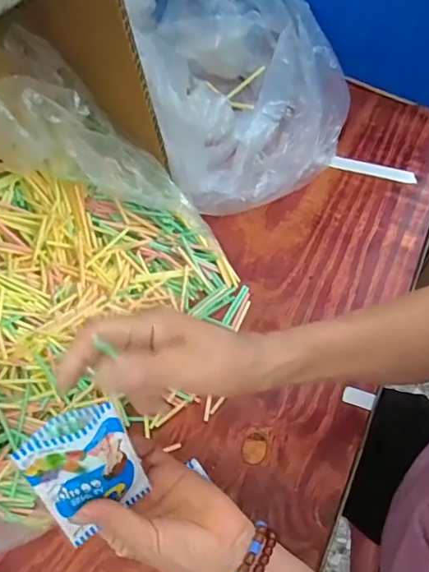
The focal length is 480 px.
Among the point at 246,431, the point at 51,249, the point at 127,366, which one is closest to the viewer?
the point at 127,366

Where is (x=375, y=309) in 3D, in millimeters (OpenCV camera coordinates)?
(126, 22, 370)

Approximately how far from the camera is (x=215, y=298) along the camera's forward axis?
1.734 feet

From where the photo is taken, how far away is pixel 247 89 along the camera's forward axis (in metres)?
0.668

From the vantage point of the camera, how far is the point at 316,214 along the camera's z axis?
1.923ft

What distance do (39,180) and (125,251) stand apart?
0.360 ft

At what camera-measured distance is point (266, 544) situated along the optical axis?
322 millimetres

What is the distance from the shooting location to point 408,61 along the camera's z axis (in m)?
0.845

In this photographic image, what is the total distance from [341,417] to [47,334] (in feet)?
0.972

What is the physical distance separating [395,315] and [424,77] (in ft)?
2.179

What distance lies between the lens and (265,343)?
1.057ft

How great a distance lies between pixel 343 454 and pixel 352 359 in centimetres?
15.3

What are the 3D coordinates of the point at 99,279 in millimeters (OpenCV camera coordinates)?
(-115, 1, 509)

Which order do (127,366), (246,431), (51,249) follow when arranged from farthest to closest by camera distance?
(51,249) > (246,431) > (127,366)

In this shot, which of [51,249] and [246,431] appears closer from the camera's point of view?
[246,431]

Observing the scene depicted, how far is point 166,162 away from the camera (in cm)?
52.3

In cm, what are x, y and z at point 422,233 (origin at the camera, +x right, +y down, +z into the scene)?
(24.3, -5.3, 56.9)

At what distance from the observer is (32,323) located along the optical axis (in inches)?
19.25

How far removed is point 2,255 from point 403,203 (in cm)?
45.1

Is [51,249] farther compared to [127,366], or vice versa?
[51,249]

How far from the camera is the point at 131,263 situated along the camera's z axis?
1.709ft

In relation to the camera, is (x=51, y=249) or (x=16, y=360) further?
(x=51, y=249)

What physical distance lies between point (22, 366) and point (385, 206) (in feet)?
1.430
